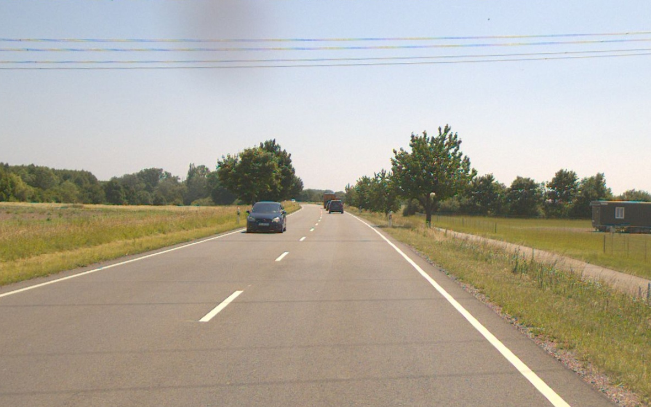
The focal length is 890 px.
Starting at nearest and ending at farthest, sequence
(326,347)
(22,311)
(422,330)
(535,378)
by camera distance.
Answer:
(535,378) → (326,347) → (422,330) → (22,311)

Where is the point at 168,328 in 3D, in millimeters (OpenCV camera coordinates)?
(-1891, 1439, 10909)

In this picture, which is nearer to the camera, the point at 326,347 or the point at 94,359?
the point at 94,359

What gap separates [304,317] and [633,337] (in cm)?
422

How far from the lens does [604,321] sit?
1218 centimetres

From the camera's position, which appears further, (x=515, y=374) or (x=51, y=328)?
(x=51, y=328)

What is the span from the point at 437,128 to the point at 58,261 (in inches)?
1572

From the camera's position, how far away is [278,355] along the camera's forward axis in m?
9.02

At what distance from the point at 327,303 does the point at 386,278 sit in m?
4.83

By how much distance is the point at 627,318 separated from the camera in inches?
506

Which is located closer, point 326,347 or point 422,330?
point 326,347

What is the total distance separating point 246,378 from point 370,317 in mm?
4315

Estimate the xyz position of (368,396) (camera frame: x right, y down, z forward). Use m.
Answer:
(0.35, 1.46, 7.06)

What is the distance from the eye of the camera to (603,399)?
6.88 metres

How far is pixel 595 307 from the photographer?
558 inches

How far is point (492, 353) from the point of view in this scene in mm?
9127

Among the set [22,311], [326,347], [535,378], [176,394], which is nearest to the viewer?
[176,394]

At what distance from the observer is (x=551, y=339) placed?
1024cm

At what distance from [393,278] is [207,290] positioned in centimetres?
433

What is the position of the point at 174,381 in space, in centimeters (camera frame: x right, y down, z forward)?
(-128, 145, 767)

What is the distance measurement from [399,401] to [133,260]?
16920mm

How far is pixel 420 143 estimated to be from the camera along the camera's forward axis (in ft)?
188

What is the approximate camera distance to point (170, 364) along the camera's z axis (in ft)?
27.9
